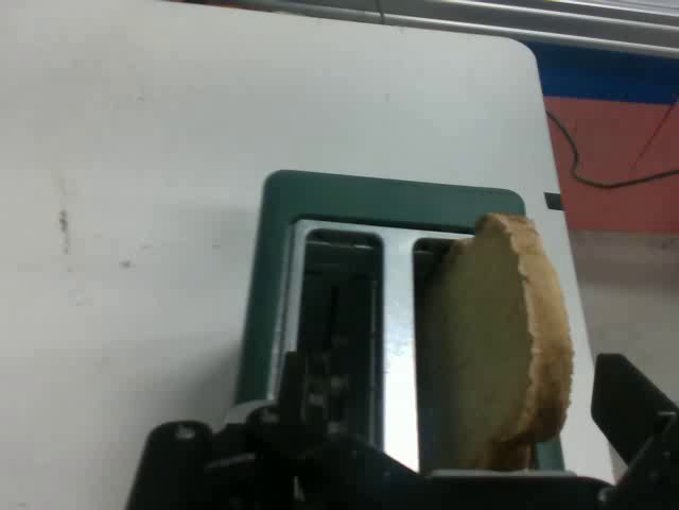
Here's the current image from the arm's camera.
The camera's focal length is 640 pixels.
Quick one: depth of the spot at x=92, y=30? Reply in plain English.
The z-distance from the camera to the spot at x=92, y=30 is 59cm.

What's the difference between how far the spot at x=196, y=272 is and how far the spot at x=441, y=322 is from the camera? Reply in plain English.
With the spot at x=441, y=322 set to zero depth, the spot at x=196, y=272 sits at 17cm.

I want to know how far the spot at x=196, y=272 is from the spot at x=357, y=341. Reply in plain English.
The direct distance between the spot at x=196, y=272 and the spot at x=357, y=341 works out to 17cm.

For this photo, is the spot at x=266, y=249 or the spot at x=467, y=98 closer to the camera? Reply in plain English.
Of the spot at x=266, y=249 and the spot at x=467, y=98, the camera is closer to the spot at x=266, y=249.

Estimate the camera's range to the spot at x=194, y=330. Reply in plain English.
The scene depth at the spot at x=194, y=330 is 43cm.

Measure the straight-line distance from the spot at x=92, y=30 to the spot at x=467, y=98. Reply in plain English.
The 3D distance between the spot at x=92, y=30 and the spot at x=467, y=98 comes to 35cm.

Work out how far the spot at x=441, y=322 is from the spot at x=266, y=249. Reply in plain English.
Going straight from the spot at x=441, y=322 to the spot at x=266, y=249 covers 8cm.

